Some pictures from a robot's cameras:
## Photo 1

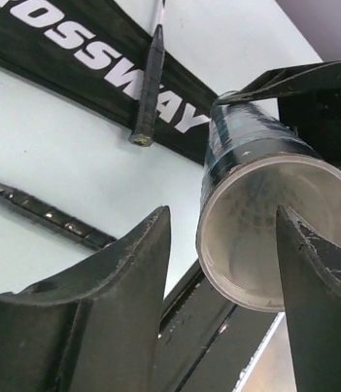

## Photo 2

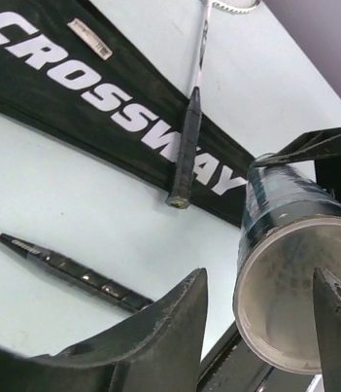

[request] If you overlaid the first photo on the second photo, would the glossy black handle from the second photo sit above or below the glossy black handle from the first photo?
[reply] Below.
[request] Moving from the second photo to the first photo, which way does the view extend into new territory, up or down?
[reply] Down.
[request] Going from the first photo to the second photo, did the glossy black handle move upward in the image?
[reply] No.
